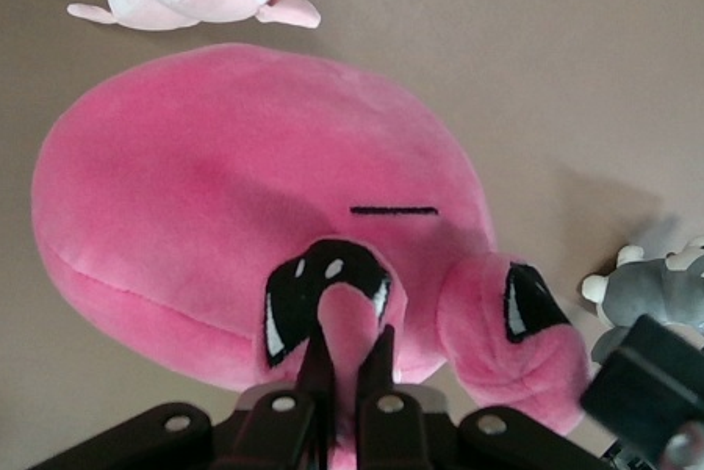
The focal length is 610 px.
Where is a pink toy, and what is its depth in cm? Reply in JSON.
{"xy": [233, 196], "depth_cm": 19.4}
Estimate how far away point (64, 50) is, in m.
0.476
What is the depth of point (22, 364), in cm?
57.3
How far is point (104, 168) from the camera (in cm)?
19.6
